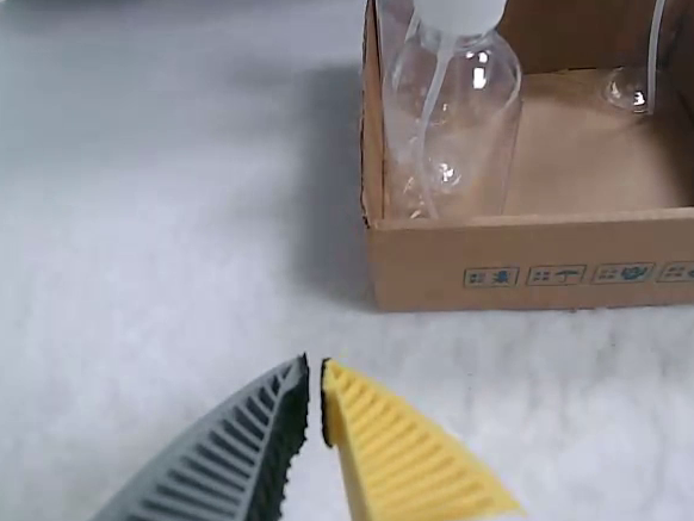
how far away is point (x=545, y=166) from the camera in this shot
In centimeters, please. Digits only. 30.0
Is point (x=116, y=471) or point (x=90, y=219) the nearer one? point (x=116, y=471)
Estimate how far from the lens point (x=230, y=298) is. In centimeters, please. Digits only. 26.3
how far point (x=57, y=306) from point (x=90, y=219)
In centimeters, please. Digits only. 5.6
